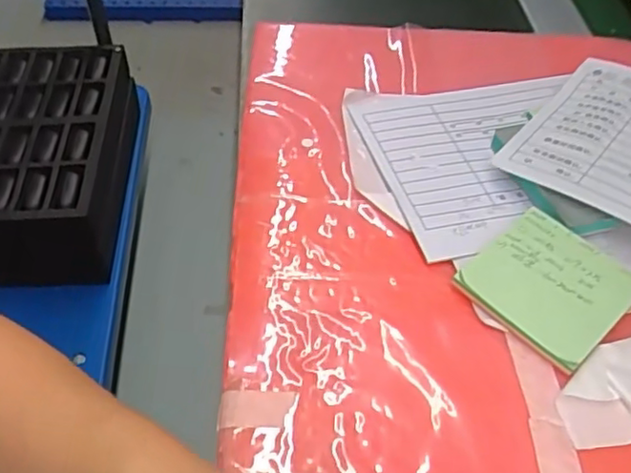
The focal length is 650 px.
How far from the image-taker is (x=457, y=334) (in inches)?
13.73

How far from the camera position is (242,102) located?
1.548 ft

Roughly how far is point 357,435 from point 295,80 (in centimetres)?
27.8

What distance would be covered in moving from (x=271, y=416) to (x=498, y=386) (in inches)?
4.54

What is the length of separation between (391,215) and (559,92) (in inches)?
6.62

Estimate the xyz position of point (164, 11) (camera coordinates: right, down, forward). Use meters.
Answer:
(-0.478, -0.712, 2.032)

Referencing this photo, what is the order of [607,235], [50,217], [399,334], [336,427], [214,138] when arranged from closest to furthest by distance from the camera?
[336,427] < [399,334] < [607,235] < [50,217] < [214,138]

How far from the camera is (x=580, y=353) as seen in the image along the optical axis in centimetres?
33.7

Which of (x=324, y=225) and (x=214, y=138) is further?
(x=214, y=138)

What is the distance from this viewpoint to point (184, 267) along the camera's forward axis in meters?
1.469

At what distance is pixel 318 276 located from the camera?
1.198 feet

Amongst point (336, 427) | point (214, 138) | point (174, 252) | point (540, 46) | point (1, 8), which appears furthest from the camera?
point (214, 138)

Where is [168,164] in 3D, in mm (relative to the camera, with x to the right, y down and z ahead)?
(-364, -179, 1591)

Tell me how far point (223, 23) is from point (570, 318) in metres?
1.875

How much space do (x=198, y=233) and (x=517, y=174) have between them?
1198 millimetres

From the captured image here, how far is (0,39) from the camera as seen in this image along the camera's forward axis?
47.77 inches

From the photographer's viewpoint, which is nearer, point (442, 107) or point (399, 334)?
point (399, 334)

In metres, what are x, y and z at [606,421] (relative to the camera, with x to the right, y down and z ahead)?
(0.140, 0.090, 0.318)

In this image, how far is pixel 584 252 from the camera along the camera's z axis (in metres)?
0.377

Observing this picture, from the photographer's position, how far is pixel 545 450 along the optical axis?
30.9cm

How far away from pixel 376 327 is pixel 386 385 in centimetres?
3.4

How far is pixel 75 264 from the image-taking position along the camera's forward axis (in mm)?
998

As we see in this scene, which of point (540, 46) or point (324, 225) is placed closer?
point (324, 225)
